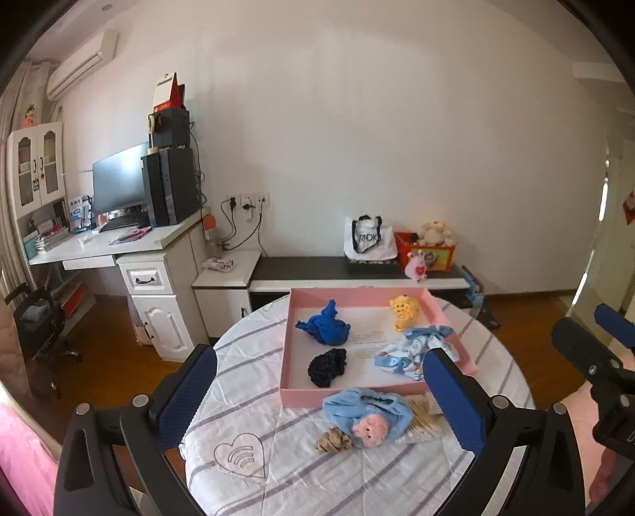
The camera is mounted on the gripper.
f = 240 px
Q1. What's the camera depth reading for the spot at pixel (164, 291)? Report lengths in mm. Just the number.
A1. 1064

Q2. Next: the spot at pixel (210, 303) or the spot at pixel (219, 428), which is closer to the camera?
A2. spot at pixel (219, 428)

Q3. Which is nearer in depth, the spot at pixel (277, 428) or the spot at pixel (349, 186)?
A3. spot at pixel (277, 428)

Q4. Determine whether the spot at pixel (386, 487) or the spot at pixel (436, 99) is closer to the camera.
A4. spot at pixel (386, 487)

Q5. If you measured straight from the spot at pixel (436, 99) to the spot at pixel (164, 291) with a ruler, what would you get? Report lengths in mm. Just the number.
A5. 1873

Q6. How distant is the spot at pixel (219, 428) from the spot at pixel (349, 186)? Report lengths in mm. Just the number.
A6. 1372

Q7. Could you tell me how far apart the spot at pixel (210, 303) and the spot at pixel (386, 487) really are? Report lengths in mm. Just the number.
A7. 1290

